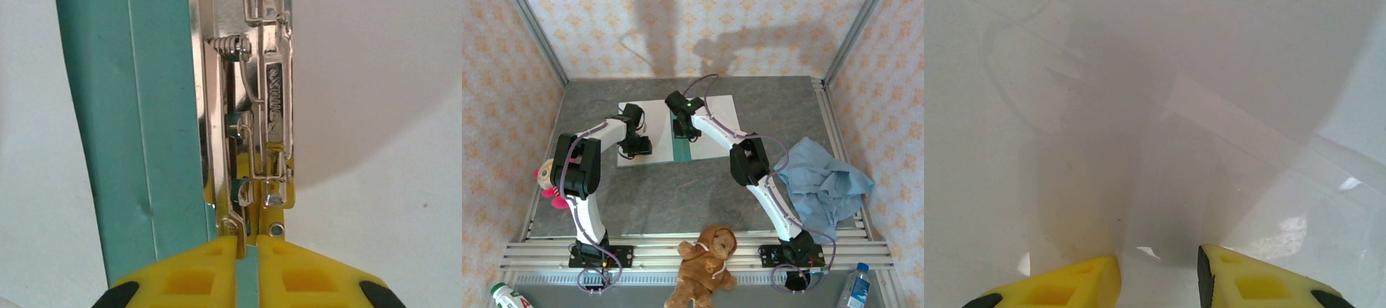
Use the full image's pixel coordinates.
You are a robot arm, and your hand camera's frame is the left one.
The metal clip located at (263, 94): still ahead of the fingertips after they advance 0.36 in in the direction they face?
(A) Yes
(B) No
A
